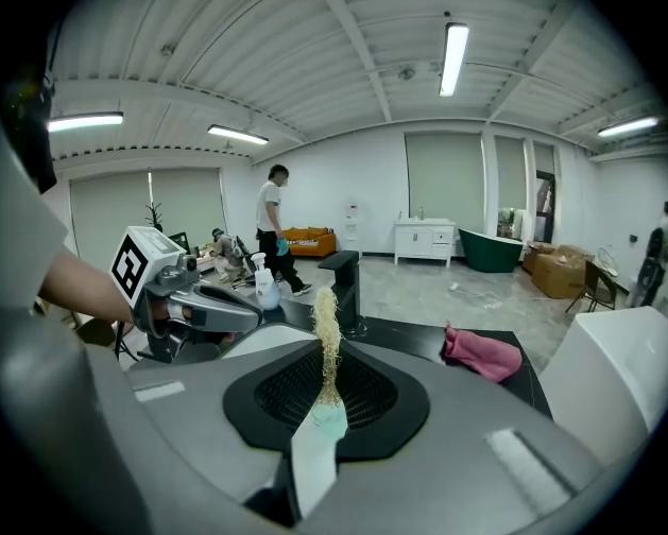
The surface at <297, 122> and the surface at <199, 190>: how much farther off is the second one (centimeters)? A rough figure will do.
It's 50 centimeters deeper.
Distance from the surface at <297, 122> to the surface at <313, 203> (centimeters)? A rough figure will do.
approx 180 centimeters
Checking: how far is the surface at <221, 182> from my camera right now (centimeters)? A rough figure will do.
About 335 centimeters from the camera.
Give the 3D distance separating the surface at <221, 182> and the surface at <423, 136>. In centimeters, please. A rough figure will do.
They're about 481 centimeters apart.
Out of the surface at <229, 281> and the surface at <313, 203>, which one is the farther away?
My answer is the surface at <313, 203>.
Is distance camera to the surface at <423, 136> smaller than 500 centimeters? Write 1 for yes and 0 for no.
1
is the surface at <370, 173> closer than 610 centimeters to the camera
Write 1 for yes and 0 for no.
1
